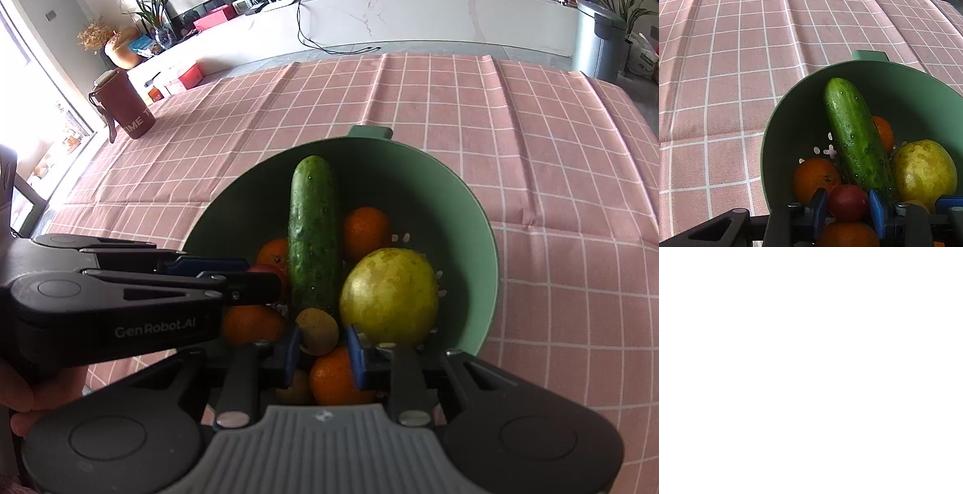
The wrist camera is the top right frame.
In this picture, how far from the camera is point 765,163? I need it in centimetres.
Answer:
I'd say 14.5 centimetres.
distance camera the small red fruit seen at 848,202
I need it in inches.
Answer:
Around 6.2 inches.
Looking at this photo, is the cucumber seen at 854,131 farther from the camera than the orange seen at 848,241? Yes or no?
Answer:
yes
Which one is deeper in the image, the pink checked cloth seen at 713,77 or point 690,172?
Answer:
The farther one is the pink checked cloth seen at 713,77.
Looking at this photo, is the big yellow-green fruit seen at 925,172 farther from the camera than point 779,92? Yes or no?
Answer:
no
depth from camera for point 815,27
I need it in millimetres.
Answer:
361 millimetres from the camera.
